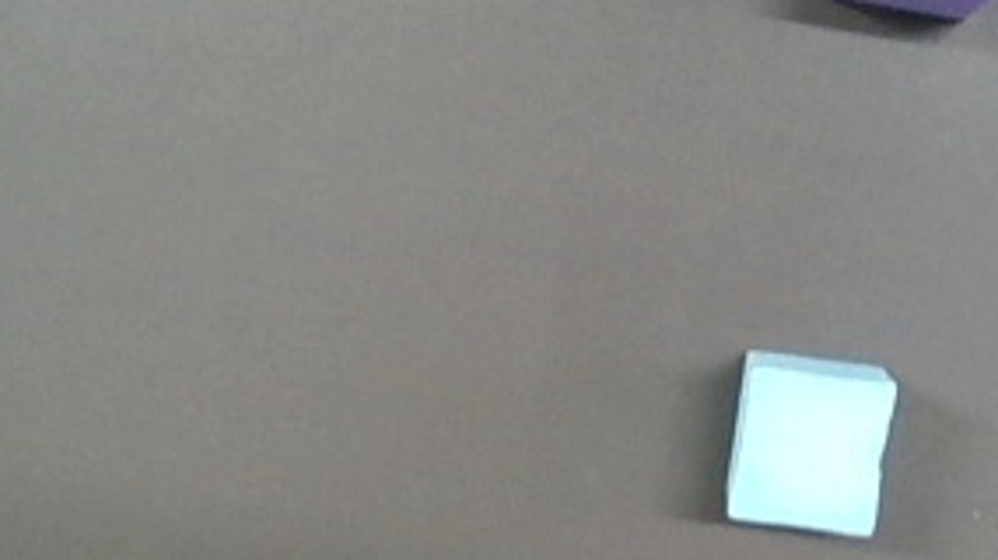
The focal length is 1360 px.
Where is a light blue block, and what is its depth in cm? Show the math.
Location: (810, 418)
Opposite edges: (800, 527), (821, 363)
Span in pixels = √((821 - 800)² + (527 - 363)²) = 165 px
True span ≈ 6.5 cm
Depth = focal length × true span / span in pixels = 1360 × 6.5 / 165 = 53.6 cm
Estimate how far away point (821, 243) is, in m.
0.58
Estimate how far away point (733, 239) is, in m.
0.58
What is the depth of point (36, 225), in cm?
61.4
